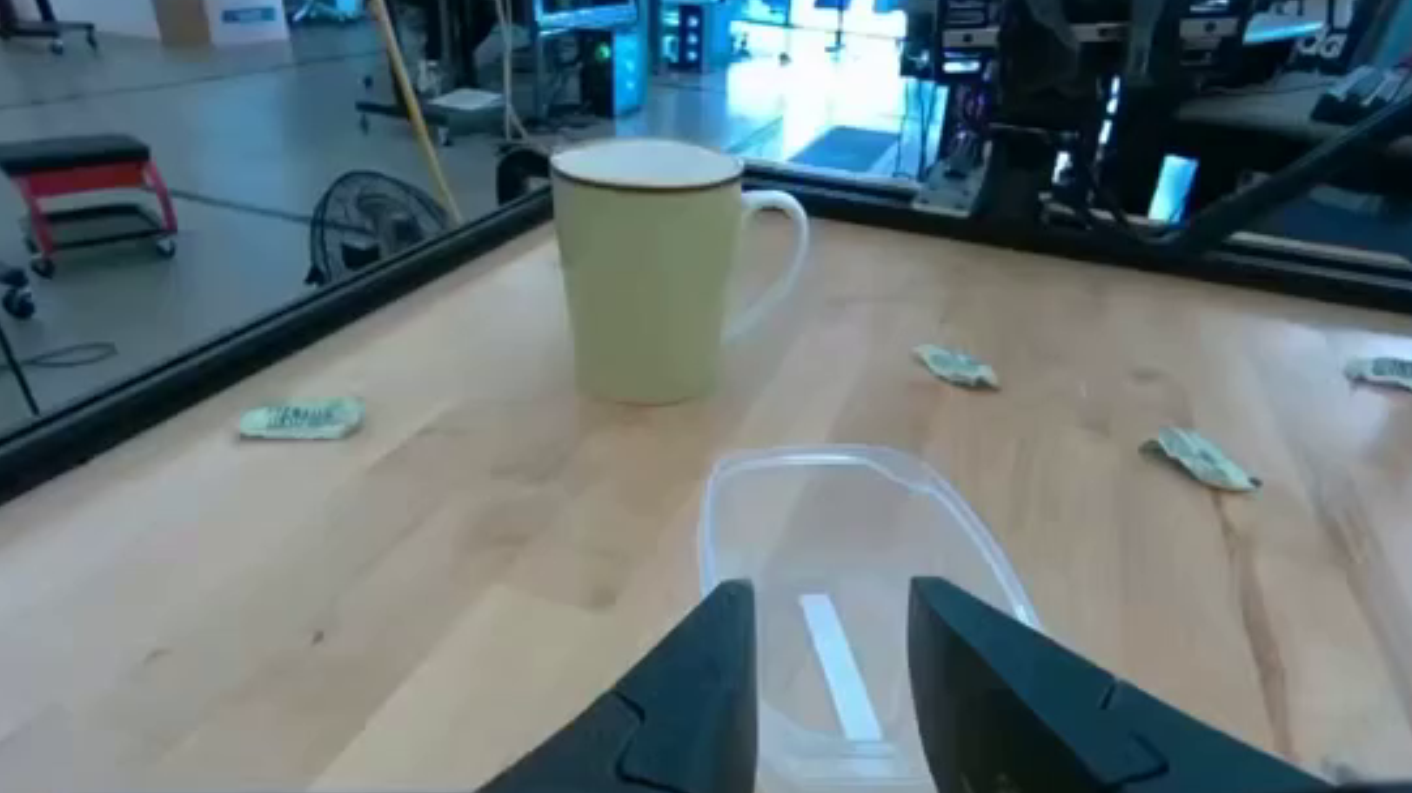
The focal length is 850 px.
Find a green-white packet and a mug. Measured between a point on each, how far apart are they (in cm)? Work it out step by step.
Green-white packet: at (1186, 447), depth ≈ 44.4 cm
Mug: at (656, 204), depth ≈ 38.4 cm
Offset across the image ≈ 29.4 cm
Depth offset = 44.4 - 38.4 = 6.0 cm
Total distance = √(offset across the image² + depth offset²) = √(29.4² + 6.0²) = 30.0 cm
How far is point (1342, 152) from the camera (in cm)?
63.5
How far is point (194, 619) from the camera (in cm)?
29.7
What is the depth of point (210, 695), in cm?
26.9
